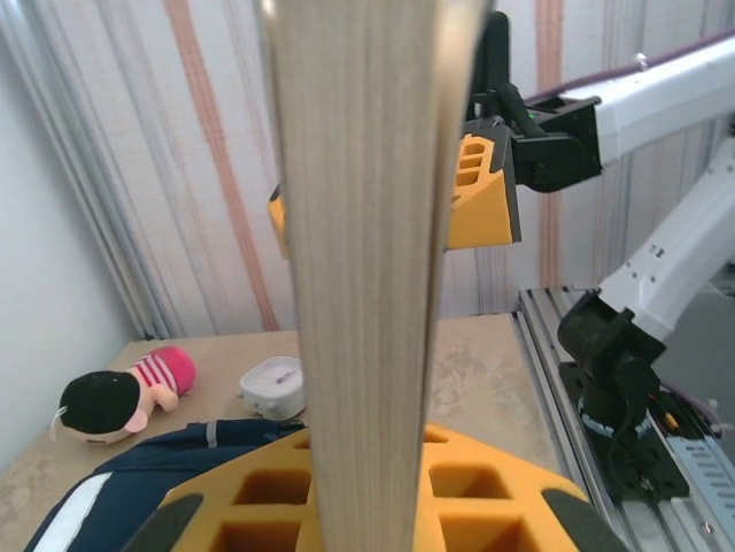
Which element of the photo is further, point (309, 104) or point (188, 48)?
point (188, 48)

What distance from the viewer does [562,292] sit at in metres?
0.769

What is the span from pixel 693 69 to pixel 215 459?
1.794ft

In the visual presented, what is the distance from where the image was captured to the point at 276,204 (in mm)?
250

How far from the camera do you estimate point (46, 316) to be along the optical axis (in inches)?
29.34

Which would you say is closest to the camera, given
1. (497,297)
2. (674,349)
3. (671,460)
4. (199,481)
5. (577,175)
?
(199,481)

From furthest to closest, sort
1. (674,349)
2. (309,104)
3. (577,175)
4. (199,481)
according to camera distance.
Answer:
1. (674,349)
2. (577,175)
3. (199,481)
4. (309,104)

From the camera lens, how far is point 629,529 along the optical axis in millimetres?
399

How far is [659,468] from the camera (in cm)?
43.2

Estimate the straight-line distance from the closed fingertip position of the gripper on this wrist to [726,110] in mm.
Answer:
400

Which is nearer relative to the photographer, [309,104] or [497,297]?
[309,104]

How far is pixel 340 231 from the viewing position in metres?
0.042

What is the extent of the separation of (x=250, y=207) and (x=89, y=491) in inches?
18.92

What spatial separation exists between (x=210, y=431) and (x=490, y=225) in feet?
1.464

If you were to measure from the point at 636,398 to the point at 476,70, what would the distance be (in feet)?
1.145

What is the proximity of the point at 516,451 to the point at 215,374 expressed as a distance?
0.466 metres

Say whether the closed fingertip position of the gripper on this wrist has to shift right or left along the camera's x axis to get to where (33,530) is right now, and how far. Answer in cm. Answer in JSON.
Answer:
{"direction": "left", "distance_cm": 37.4}

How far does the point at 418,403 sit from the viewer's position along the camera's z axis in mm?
48

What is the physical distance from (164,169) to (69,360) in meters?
0.375

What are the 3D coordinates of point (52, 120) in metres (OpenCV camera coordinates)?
(-0.510, -0.255, 0.729)

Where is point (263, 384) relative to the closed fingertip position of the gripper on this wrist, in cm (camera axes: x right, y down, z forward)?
(-13.6, 11.1, 51.0)

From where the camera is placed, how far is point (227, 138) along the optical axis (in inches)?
28.74

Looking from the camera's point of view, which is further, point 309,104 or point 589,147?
point 589,147

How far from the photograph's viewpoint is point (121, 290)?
87.3 centimetres

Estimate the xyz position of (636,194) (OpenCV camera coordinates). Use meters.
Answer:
(0.429, -0.127, 0.701)

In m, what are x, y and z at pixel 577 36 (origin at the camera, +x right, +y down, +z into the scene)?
(0.297, -0.333, 0.620)

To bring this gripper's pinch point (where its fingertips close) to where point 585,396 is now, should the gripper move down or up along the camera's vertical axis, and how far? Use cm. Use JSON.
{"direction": "down", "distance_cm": 9.5}
